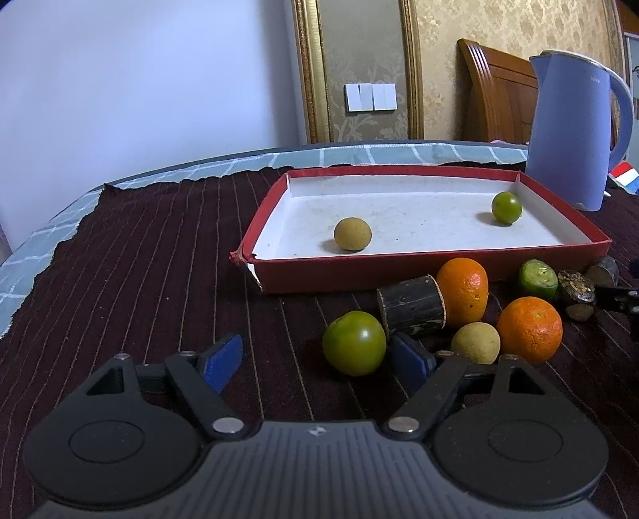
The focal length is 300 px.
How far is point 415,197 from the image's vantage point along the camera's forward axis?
0.336 m

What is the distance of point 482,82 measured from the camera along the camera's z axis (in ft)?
2.666

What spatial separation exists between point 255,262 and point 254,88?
2.686 feet

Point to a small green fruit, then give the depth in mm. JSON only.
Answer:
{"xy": [506, 208], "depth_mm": 254}

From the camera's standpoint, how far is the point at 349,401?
0.141 metres

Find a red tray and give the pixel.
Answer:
(399, 276)

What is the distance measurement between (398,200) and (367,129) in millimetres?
644

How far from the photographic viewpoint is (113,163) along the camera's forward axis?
77.1cm

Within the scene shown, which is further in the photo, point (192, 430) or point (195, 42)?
point (195, 42)

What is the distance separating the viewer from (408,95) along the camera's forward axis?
2.756 ft

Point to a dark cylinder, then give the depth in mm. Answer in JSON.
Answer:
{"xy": [411, 311], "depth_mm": 157}

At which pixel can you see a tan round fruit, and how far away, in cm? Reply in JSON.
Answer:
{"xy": [352, 240], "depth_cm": 24.0}

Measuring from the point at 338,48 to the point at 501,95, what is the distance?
2.156ft

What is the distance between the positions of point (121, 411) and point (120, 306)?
7.91 inches

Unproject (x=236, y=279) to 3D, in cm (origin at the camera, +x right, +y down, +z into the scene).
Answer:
(-6.5, 1.1, 23.7)

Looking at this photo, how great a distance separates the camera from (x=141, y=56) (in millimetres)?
629

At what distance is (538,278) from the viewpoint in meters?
0.168

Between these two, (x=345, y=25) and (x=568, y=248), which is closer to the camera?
(x=568, y=248)

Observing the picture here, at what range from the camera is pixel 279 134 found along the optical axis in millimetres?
890

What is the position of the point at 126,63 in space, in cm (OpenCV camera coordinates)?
(-58.3, -61.9, 62.2)
